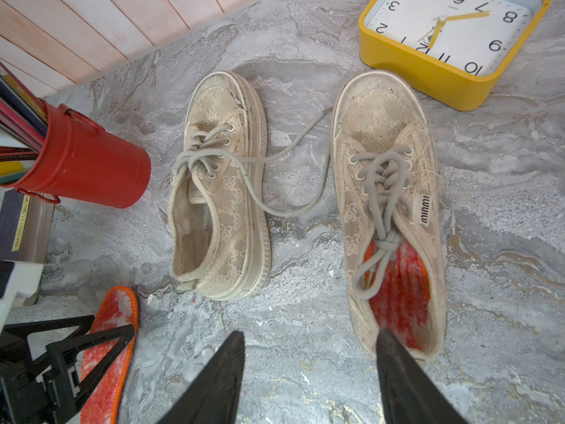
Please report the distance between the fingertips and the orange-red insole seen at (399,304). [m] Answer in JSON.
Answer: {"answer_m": 0.102}
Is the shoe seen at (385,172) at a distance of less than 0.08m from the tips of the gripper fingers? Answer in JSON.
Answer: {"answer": false}
